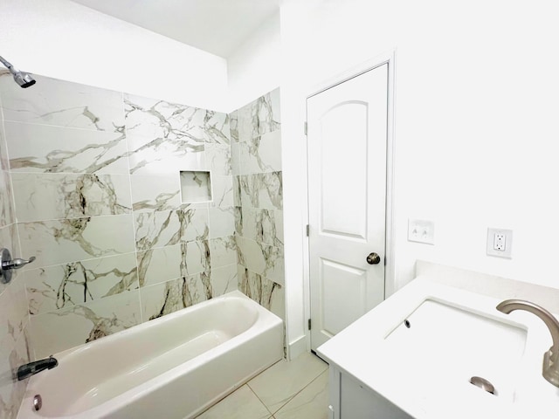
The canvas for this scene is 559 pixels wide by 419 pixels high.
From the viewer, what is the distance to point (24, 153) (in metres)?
1.25

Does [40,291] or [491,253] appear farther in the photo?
[40,291]

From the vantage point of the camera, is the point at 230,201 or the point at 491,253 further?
the point at 230,201

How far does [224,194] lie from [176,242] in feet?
1.90

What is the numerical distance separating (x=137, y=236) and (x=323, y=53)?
5.98ft

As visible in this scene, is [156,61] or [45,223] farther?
[156,61]

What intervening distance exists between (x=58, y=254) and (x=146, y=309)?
69 cm

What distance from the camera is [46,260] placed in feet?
4.39

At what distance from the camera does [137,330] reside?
1.62 metres

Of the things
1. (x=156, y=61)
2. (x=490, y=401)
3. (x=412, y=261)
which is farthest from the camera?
(x=156, y=61)

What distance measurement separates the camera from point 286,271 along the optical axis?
5.33 ft

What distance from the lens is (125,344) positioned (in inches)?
61.5

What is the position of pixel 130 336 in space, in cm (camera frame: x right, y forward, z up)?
(-107, 158, -92)

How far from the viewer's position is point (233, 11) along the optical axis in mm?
1470

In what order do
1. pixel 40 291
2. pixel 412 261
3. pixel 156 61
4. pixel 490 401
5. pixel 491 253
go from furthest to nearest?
pixel 156 61 > pixel 40 291 > pixel 412 261 > pixel 491 253 > pixel 490 401

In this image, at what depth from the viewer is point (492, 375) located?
2.19 ft

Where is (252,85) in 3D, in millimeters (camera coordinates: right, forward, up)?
(-212, 1746, 985)

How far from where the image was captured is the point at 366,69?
1.21 meters

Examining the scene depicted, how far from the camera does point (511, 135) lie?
2.75 ft

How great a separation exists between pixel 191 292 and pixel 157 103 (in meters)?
1.57

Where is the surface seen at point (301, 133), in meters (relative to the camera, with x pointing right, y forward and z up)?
(0.16, 1.60, 0.55)

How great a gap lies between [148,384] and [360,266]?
1343mm

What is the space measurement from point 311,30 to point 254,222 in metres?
1.44
